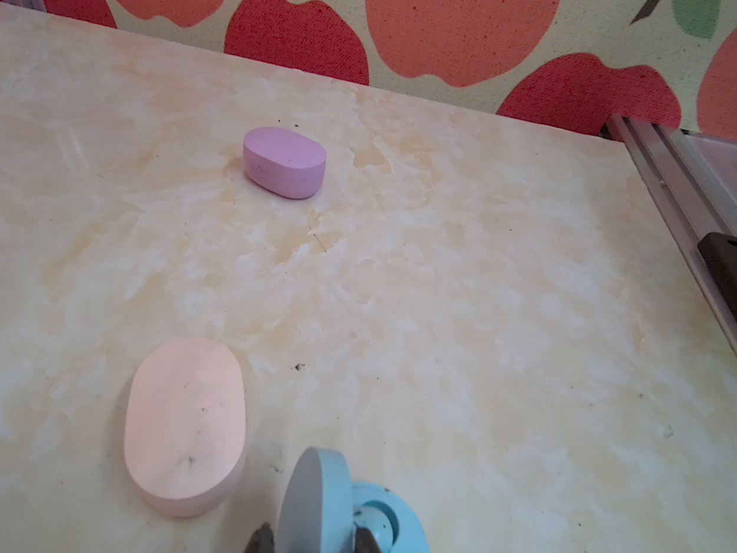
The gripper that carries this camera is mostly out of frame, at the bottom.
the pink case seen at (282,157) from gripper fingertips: 22 centimeters
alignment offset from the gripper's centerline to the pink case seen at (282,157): left 2 centimeters / up 6 centimeters
